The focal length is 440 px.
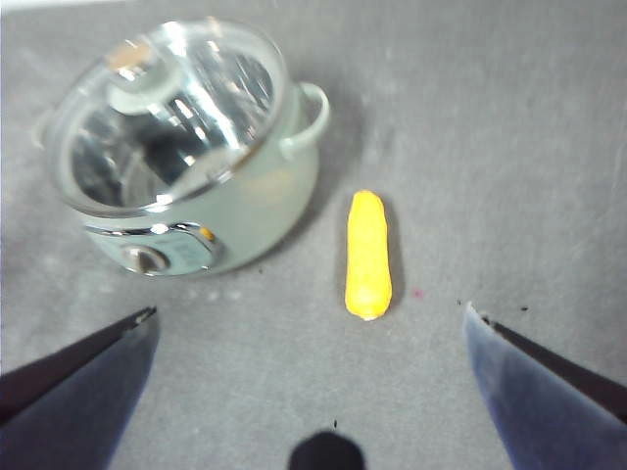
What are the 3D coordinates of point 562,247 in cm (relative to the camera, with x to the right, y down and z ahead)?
(21.5, 1.2, 39.5)

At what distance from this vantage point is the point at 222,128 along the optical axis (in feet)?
1.653

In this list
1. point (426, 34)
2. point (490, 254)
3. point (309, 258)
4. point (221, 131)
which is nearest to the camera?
point (490, 254)

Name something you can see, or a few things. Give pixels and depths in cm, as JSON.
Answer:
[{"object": "corn", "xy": [367, 255], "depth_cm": 39.7}]

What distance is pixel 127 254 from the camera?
38.1cm

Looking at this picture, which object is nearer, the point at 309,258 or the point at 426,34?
the point at 309,258

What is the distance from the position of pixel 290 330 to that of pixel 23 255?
0.357 m

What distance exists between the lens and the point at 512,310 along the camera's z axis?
37.8 centimetres

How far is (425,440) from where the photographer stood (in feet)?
1.126

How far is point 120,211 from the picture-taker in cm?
35.4

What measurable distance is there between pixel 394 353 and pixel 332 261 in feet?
0.357

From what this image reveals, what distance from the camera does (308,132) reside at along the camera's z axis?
1.224ft

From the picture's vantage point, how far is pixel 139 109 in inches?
15.07

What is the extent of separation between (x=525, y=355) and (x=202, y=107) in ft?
1.462

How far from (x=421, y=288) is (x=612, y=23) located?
404mm

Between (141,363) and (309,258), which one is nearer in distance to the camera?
(141,363)

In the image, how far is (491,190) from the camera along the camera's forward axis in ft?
1.445

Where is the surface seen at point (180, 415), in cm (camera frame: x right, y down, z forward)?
(-12.5, 16.3, 39.5)
